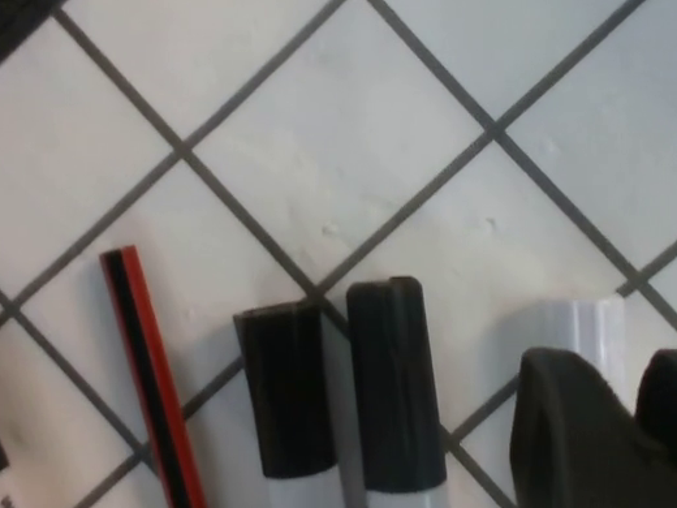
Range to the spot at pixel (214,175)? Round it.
6 inches

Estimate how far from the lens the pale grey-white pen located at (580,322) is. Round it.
6 inches

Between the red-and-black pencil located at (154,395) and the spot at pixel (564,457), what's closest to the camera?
the spot at pixel (564,457)

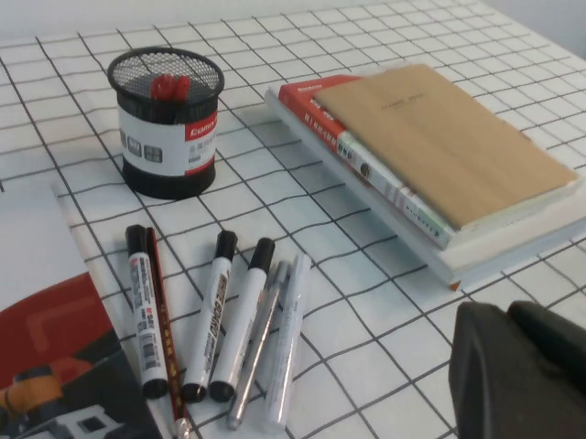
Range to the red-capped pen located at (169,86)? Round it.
16 inches

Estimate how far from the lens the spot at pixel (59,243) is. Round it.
17 inches

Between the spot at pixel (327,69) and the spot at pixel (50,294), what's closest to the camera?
the spot at pixel (50,294)

